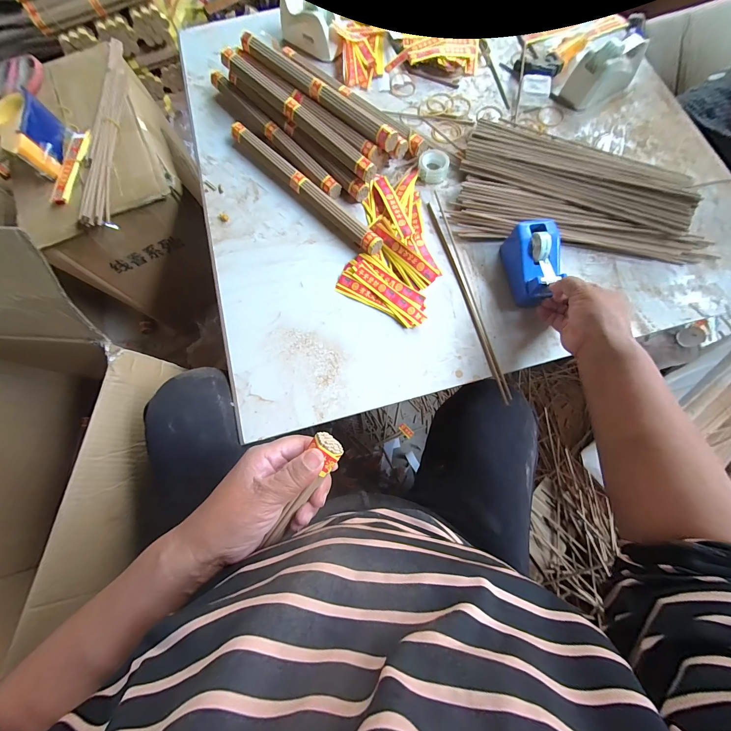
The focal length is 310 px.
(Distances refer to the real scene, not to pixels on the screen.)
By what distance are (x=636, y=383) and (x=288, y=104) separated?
56.7 cm

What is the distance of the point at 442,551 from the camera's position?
21.8 centimetres

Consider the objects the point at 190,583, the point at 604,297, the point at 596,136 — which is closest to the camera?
the point at 190,583

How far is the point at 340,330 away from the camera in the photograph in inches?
16.57

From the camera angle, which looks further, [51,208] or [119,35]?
[119,35]

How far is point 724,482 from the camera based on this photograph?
0.228 m

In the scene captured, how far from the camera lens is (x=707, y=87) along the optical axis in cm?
52.5

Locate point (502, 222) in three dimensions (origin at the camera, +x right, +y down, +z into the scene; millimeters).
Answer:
(198, -207, 446)

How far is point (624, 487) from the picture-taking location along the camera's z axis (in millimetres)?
269

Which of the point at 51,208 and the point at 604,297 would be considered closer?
the point at 604,297

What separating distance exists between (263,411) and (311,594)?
24.7 cm

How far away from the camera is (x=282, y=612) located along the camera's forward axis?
170 millimetres

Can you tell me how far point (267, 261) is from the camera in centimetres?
45.1

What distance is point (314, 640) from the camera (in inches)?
6.56

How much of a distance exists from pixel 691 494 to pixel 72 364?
0.964 meters

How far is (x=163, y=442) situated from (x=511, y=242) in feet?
1.652

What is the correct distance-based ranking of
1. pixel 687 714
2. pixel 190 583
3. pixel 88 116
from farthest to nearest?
1. pixel 88 116
2. pixel 190 583
3. pixel 687 714

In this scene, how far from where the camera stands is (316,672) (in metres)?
0.154

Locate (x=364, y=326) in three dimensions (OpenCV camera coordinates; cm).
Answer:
(-0.1, -5.3, 42.0)

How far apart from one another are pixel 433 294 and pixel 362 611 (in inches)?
14.17

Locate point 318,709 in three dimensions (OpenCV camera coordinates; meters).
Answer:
(-0.021, 0.155, 0.139)

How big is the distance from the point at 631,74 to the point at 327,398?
0.716m

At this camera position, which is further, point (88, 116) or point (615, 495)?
point (88, 116)
